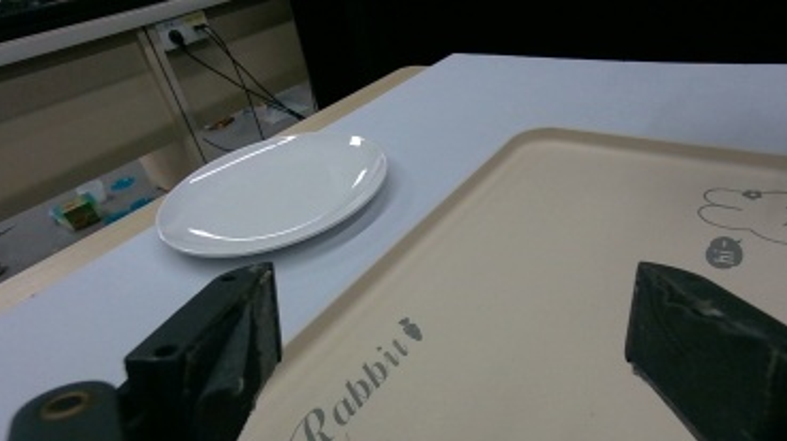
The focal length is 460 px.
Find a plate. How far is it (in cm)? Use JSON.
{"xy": [280, 188], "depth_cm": 42.2}
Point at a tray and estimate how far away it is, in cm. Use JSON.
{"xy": [457, 399], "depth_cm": 22.3}
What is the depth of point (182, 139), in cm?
161.8
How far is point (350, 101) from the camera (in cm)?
66.8
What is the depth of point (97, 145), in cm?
142.8
